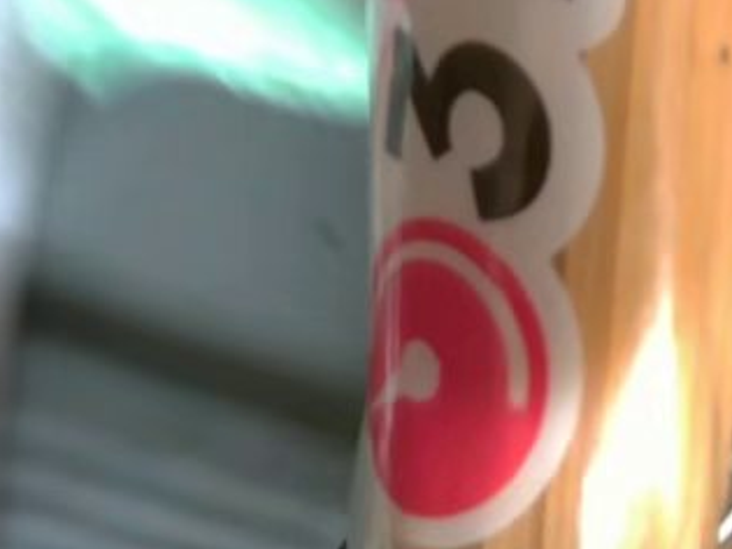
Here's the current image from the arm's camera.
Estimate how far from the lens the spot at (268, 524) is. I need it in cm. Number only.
20.6
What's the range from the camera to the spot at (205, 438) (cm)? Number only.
20.1
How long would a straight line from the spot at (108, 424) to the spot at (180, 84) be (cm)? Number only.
8.6
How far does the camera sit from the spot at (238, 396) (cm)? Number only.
19.7
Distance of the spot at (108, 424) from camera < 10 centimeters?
no
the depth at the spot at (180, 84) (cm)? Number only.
17.7
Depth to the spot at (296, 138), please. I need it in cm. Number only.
17.7
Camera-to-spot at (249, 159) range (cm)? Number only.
18.0
